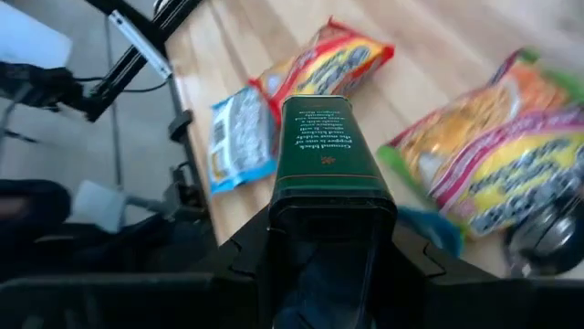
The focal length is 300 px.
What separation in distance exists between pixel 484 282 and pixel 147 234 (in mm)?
944

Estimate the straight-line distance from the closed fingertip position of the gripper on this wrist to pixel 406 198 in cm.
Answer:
19.9

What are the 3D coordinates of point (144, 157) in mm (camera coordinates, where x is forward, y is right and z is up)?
(2120, -1058, 55)

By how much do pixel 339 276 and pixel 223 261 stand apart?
3.1cm

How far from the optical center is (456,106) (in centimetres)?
24.2

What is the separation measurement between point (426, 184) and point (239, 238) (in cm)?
21.0

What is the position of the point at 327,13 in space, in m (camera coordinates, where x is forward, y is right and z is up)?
(0.409, 0.048, 0.210)

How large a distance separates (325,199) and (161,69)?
62.9 cm

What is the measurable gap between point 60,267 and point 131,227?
212 mm

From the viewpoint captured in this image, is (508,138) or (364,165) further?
(508,138)

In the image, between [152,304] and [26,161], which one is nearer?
[152,304]

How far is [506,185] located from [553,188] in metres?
0.025

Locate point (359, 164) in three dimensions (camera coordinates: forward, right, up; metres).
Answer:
(0.082, 0.019, 0.000)

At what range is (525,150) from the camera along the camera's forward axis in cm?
20.6

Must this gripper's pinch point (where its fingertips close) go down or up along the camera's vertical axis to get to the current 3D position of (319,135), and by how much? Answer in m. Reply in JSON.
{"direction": "up", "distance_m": 0.028}

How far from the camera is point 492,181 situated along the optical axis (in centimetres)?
21.0

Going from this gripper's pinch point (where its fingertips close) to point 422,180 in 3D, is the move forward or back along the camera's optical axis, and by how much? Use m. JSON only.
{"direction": "forward", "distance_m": 0.139}

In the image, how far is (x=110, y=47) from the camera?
3.088 meters

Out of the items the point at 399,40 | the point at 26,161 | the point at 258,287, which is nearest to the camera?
the point at 258,287

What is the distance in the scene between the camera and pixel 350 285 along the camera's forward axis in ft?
0.251

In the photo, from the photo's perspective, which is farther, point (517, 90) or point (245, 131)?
point (245, 131)

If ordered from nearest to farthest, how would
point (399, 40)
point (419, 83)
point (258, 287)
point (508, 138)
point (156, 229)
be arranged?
point (258, 287) → point (508, 138) → point (419, 83) → point (399, 40) → point (156, 229)

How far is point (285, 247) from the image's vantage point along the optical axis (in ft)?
0.243

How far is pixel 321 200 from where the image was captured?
70 mm

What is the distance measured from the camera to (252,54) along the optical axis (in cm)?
47.3

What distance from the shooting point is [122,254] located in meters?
0.778

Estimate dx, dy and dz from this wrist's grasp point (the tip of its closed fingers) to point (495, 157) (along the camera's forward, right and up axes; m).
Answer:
(0.104, 0.137, 0.024)
